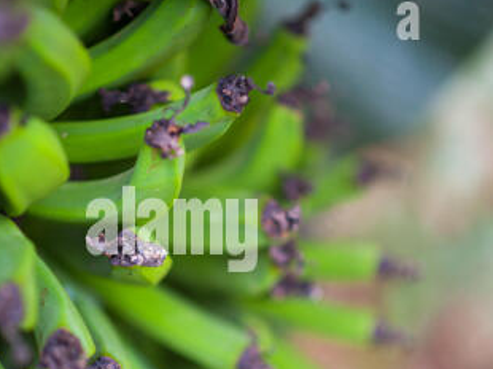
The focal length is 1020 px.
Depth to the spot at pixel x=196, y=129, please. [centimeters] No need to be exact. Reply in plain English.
46 centimetres, roughly.
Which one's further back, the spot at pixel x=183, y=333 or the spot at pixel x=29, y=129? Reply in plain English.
It would be the spot at pixel x=183, y=333.
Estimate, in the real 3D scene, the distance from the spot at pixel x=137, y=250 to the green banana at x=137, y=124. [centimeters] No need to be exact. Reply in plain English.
6 centimetres
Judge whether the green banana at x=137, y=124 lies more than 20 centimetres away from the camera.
Yes
